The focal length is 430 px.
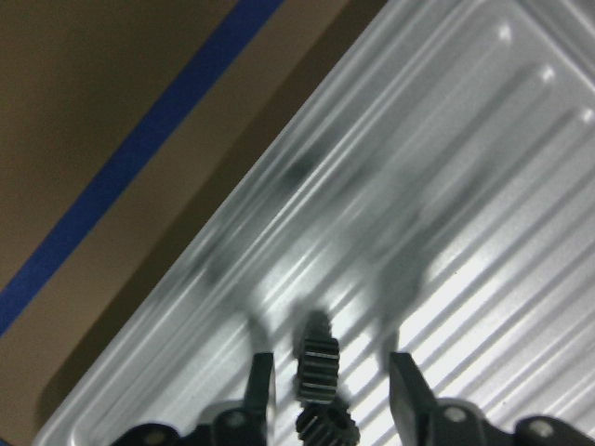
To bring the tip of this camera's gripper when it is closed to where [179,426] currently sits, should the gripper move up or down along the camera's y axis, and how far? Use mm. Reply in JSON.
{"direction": "down", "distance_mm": 21}

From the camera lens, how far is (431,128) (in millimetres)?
135

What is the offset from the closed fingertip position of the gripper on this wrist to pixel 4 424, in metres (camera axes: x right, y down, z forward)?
(-0.128, 0.022, 0.009)

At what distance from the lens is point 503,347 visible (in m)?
0.15

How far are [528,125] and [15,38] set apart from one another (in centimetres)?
16.1

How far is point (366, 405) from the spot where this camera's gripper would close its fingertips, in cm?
1.7

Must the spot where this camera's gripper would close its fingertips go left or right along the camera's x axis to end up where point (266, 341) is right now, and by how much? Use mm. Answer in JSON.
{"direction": "left", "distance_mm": 24}

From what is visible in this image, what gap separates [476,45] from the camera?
12.9 cm

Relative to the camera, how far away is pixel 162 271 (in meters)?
0.15

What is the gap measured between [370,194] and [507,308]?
6.3 centimetres

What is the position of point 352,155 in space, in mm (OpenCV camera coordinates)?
(17, -22, 138)

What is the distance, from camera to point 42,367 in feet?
0.53

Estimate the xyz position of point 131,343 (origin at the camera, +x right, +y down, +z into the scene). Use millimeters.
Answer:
(-60, 43, 154)

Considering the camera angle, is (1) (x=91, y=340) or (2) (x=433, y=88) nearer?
(2) (x=433, y=88)

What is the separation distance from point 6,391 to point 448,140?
0.19 m

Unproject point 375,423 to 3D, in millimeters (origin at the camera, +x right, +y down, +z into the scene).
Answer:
(29, 76, 164)

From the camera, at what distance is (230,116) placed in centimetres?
13.7

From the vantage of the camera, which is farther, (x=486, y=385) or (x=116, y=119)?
(x=486, y=385)

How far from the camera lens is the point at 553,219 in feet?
0.47

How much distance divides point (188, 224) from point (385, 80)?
0.259ft

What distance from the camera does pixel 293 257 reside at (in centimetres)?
14.7

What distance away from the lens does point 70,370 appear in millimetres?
162

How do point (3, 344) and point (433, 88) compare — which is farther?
point (3, 344)
